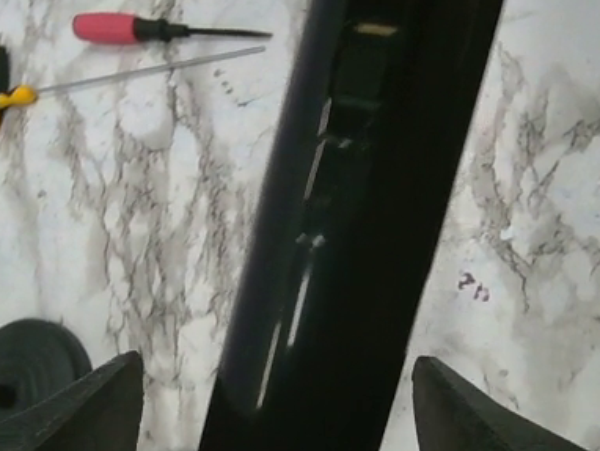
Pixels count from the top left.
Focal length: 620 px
Farther one, the point at (448, 63) or the point at (506, 368)?
Answer:
As for the point at (448, 63) and the point at (506, 368), the farther away is the point at (506, 368).
Farther one, the point at (126, 46) or the point at (388, 164)?
Answer:
As for the point at (126, 46) and the point at (388, 164), the farther away is the point at (126, 46).
Farther one, the point at (129, 382) or the point at (171, 305)?
Answer:
As for the point at (129, 382) and the point at (171, 305), the farther away is the point at (171, 305).
Can you measure the point at (448, 63) to the point at (506, 368), in cm? No need to be exact.
Answer:
The point at (448, 63) and the point at (506, 368) are 25 centimeters apart.
Estimate the true distance between the point at (126, 46) and the point at (129, 382). [cm] No need to be exact.
Answer:
The point at (126, 46) and the point at (129, 382) sit about 41 centimeters from each other.
In this picture, how far from the camera is the point at (129, 80), in cm? No need to be exact.
Answer:
The point at (129, 80) lies at roughly 48 centimeters from the camera.
